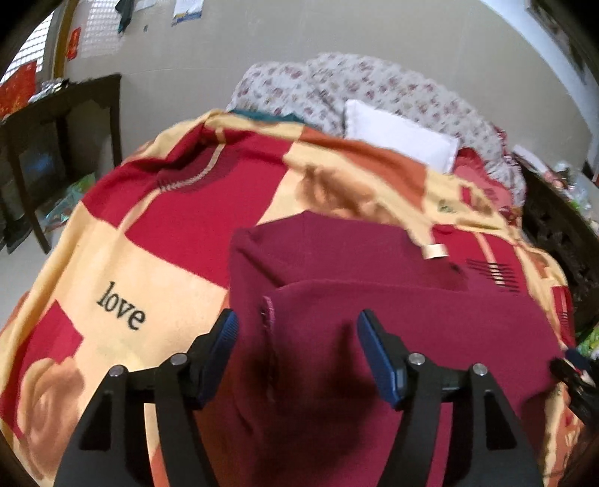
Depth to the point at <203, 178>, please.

0.280 meters

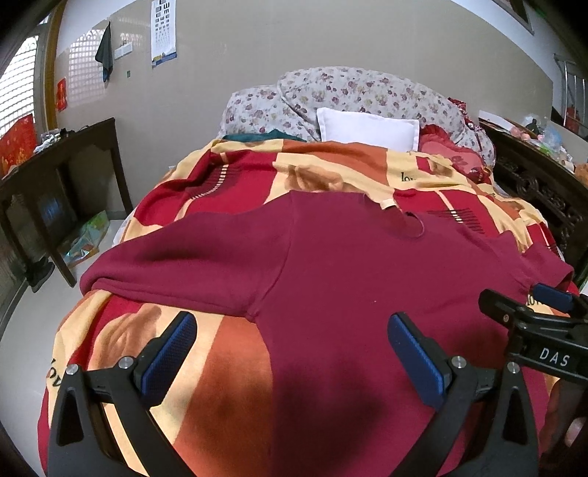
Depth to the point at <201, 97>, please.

0.989 meters

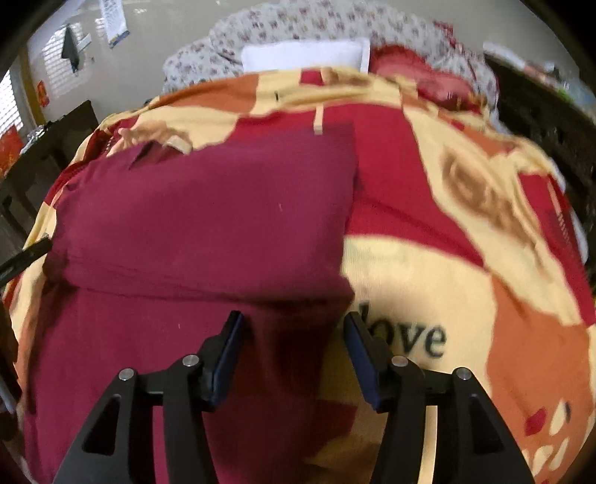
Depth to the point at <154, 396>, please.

0.059 meters

